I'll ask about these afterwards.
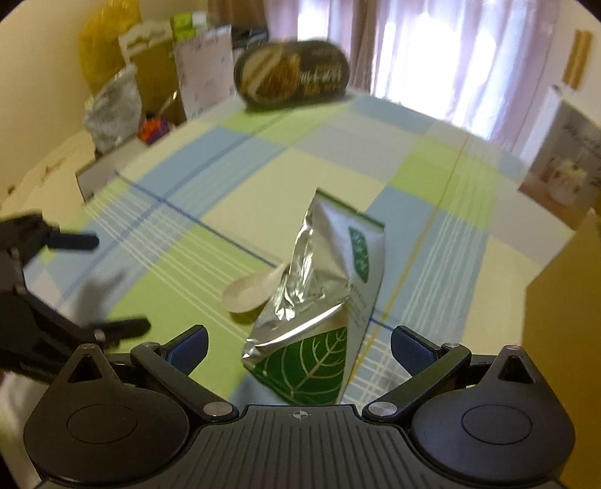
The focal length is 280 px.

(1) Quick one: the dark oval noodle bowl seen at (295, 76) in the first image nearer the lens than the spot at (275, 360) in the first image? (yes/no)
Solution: no
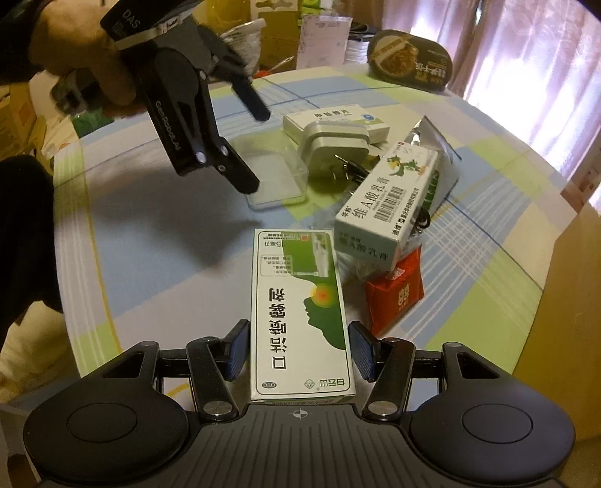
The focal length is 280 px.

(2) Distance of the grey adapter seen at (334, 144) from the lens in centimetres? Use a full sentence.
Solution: In camera coordinates, the grey adapter seen at (334, 144) has a depth of 23.0 centimetres.
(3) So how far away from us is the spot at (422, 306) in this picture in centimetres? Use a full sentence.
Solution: The z-distance from the camera to the spot at (422, 306) is 20.3 centimetres.
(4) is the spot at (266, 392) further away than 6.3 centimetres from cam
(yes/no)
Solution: yes
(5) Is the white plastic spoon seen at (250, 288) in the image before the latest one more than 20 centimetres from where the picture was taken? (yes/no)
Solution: yes
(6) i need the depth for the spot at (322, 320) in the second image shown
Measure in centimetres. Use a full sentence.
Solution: The camera is separated from the spot at (322, 320) in the second image shown by 13.0 centimetres.
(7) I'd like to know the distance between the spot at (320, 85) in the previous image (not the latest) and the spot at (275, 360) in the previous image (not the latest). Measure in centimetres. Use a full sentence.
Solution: Going straight from the spot at (320, 85) in the previous image (not the latest) to the spot at (275, 360) in the previous image (not the latest) covers 45.5 centimetres.
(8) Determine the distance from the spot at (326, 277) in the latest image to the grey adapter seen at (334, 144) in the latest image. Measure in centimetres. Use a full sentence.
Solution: The estimated distance from the grey adapter seen at (334, 144) in the latest image to the spot at (326, 277) in the latest image is 14.0 centimetres.
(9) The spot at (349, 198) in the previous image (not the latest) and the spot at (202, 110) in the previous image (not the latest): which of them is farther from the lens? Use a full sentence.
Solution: Of the spot at (349, 198) in the previous image (not the latest) and the spot at (202, 110) in the previous image (not the latest), the camera is farther from the spot at (202, 110) in the previous image (not the latest).
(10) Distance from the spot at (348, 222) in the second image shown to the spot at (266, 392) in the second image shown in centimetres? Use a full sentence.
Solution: The spot at (266, 392) in the second image shown and the spot at (348, 222) in the second image shown sit about 9.5 centimetres from each other.
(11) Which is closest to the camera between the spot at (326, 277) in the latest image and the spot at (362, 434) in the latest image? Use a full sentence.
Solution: In the comparison between the spot at (326, 277) in the latest image and the spot at (362, 434) in the latest image, the closer to the camera is the spot at (362, 434) in the latest image.
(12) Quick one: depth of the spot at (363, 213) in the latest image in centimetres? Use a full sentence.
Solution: The range from the camera to the spot at (363, 213) in the latest image is 15.4 centimetres.
